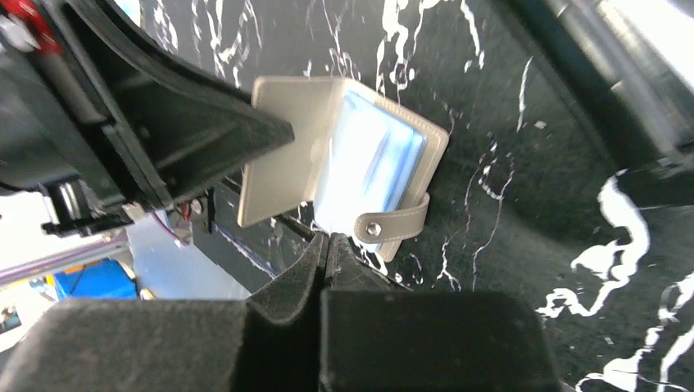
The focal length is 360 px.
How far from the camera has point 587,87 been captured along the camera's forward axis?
132 mm

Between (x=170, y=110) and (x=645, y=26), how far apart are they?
0.655 feet

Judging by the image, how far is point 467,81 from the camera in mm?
195

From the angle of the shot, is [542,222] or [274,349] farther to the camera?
[542,222]

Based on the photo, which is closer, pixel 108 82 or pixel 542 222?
pixel 108 82

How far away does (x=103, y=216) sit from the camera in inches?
15.36

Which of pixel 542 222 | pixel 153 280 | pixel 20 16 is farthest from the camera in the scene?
pixel 153 280

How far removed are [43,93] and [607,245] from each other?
0.822ft

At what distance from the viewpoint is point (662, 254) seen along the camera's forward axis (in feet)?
0.512

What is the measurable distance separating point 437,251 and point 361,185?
0.222 ft

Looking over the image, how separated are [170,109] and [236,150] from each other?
40 mm

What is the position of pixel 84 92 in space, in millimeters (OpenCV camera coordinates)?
(-107, -43, 144)

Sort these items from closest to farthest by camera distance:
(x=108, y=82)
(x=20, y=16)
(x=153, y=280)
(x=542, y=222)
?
1. (x=20, y=16)
2. (x=108, y=82)
3. (x=542, y=222)
4. (x=153, y=280)

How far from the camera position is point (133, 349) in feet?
0.099

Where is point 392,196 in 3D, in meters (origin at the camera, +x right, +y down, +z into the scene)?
(0.029, 0.001, 0.230)

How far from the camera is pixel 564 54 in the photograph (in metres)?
0.135

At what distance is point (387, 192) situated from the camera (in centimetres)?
23.1

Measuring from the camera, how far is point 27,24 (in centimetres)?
12.7

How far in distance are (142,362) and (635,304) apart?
0.211 meters

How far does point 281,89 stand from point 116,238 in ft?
2.323

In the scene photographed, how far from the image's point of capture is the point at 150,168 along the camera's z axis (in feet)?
0.548

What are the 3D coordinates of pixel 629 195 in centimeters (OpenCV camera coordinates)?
(10.4, 0.0, 13.0)

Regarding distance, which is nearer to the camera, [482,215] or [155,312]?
[155,312]
